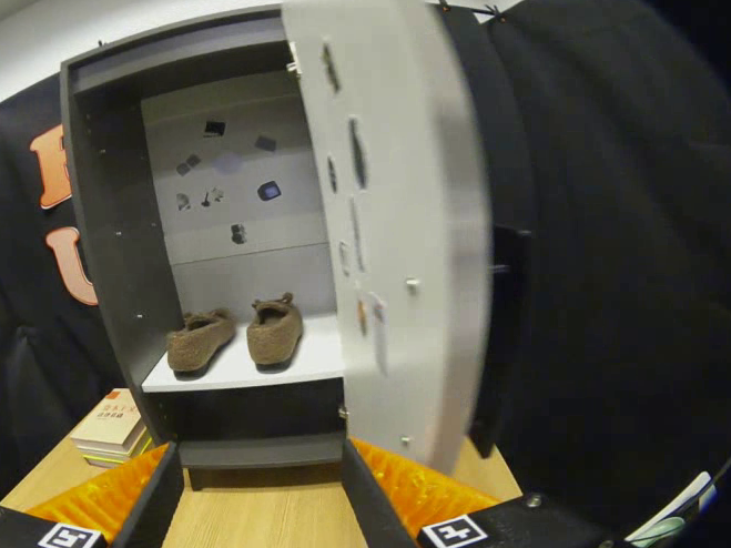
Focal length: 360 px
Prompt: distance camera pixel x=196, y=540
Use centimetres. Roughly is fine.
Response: 41 cm

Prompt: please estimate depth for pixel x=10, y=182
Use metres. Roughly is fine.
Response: 0.73 m

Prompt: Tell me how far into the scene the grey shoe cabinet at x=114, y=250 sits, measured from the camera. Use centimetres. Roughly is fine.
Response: 47 cm

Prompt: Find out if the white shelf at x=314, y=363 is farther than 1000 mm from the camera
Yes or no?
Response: no

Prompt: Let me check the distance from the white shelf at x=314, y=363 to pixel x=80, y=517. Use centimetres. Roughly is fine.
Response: 48 cm

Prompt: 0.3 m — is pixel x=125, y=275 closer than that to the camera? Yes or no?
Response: no

